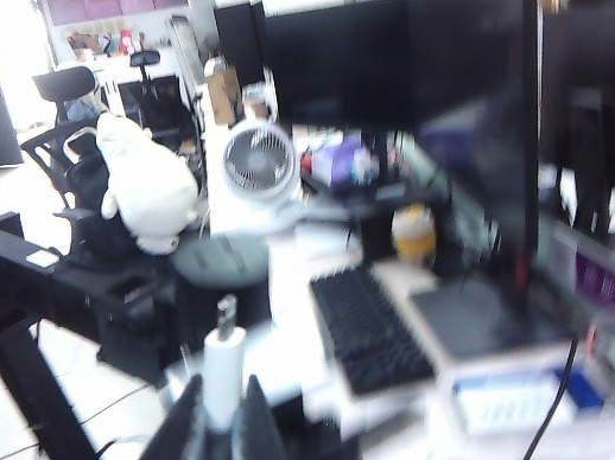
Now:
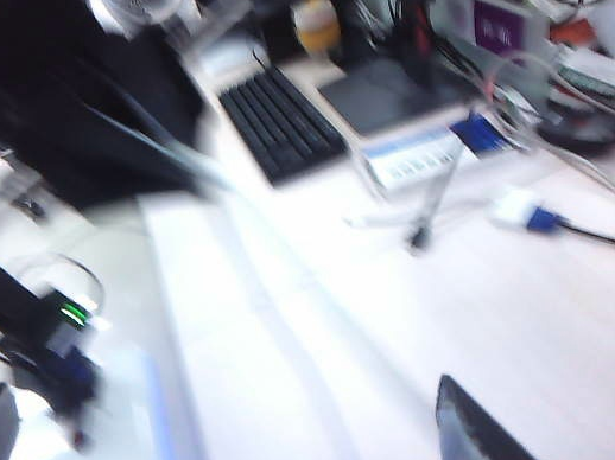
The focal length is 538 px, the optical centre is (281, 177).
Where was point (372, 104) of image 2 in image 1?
[463, 327]
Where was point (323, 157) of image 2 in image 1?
[409, 376]
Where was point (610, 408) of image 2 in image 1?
out of view
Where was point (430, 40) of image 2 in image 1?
[528, 274]
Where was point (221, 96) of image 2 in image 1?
[312, 282]
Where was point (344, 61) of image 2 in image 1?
[438, 271]
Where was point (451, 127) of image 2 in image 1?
[547, 373]
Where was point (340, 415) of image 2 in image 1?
out of view
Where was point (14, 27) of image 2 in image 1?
moved
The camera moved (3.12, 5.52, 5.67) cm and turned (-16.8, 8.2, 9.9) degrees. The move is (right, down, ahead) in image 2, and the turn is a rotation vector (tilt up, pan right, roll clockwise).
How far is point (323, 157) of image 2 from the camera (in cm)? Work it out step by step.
Same point in image 1: (409, 376)
Lens distortion: small
Corrected for the turn = (409, 376) rotated by (16.8, -8.2, -9.9) degrees = (341, 191)
Shift in y = 191 - 157 = 34 px
Pixels from centre = 191 - 177 = 14 px
Depth = (focal length · move down - pixels from centre · move ahead) / shift = (538 · 5.52 - 14 · 5.67) / 34 = (2969.76 - 79.38) / 34 = 2890.38 / 34 = 85.0 cm
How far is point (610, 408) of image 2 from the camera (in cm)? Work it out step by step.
Same point in image 1: out of view, so can't triangulate
Depth ≈ 46.7 cm
